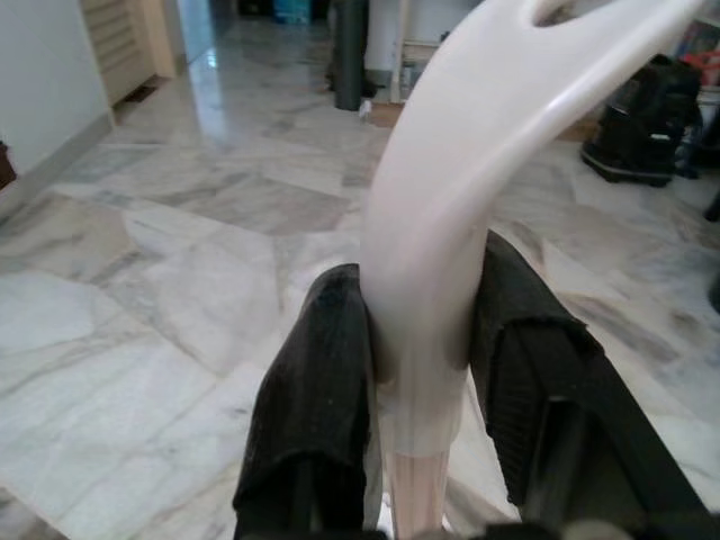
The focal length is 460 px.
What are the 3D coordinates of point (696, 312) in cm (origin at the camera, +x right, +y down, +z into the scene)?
(84.2, 11.9, 112.7)

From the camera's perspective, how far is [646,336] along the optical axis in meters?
1.053

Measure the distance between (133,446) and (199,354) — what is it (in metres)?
0.213

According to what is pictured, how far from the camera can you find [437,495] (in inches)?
5.12

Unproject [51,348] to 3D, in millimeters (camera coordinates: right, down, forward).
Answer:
(-657, 178, 958)

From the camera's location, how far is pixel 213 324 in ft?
3.376

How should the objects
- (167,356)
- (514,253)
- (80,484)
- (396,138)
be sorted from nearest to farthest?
1. (396,138)
2. (514,253)
3. (80,484)
4. (167,356)

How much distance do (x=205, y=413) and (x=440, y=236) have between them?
903 mm

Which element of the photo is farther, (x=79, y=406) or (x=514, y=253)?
(x=79, y=406)

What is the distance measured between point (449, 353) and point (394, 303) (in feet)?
0.054

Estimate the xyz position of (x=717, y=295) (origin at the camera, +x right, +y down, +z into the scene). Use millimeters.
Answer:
(901, 77, 1138)

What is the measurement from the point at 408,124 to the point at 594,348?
4.2 cm

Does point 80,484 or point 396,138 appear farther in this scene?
point 80,484

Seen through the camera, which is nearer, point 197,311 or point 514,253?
point 514,253

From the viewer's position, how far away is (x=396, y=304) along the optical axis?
0.071 metres

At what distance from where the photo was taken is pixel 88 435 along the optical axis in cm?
82.0

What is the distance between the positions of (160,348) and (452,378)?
1.003 m

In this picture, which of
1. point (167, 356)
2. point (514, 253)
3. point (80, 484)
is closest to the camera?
point (514, 253)

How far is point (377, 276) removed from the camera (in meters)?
0.070

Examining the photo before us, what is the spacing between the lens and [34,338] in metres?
0.977

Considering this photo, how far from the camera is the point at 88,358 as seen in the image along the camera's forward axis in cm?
94.2

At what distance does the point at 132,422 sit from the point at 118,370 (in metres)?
0.130

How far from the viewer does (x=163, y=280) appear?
1135 millimetres
